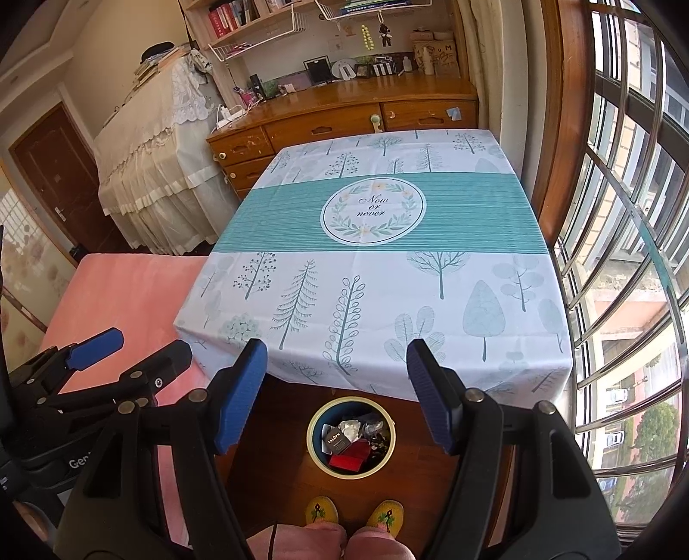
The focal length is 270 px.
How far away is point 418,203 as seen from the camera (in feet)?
1.553

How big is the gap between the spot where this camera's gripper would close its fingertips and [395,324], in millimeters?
223

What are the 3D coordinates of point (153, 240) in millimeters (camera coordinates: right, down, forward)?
(-1289, -203, 1545)

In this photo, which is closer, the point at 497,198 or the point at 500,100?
the point at 497,198

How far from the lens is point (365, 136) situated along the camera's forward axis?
722mm

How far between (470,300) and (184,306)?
496 mm

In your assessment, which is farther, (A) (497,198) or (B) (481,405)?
(A) (497,198)

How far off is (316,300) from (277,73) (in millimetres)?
1397

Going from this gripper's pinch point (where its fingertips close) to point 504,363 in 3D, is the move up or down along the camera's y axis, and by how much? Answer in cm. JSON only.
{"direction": "down", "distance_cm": 7.9}

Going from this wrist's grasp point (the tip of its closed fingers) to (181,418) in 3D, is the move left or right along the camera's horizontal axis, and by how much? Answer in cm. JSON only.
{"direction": "left", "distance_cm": 5.0}

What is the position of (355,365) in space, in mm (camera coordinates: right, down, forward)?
(25, 124, 328)

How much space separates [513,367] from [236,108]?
153.2cm

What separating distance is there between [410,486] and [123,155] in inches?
87.58

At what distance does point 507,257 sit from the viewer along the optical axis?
0.349 metres

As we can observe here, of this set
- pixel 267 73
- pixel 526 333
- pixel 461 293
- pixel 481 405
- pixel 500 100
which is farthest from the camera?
pixel 267 73

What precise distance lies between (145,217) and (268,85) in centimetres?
112.4

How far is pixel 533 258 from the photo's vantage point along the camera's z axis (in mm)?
333

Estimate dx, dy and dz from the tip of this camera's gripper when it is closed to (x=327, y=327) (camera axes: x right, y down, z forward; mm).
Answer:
(-13, 43, 228)

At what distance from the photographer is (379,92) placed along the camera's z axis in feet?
2.726

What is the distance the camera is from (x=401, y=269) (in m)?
0.388

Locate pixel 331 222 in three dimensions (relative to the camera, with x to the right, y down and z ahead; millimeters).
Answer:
(-9, -90, 499)

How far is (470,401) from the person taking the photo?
0.071m

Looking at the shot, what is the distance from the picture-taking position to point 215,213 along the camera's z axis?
4.444 feet

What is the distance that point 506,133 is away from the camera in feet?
2.044

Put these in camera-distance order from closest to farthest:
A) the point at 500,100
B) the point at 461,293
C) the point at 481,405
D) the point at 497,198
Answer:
the point at 481,405 < the point at 461,293 < the point at 497,198 < the point at 500,100

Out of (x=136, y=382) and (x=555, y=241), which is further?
(x=555, y=241)

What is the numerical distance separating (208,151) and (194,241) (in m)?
0.622
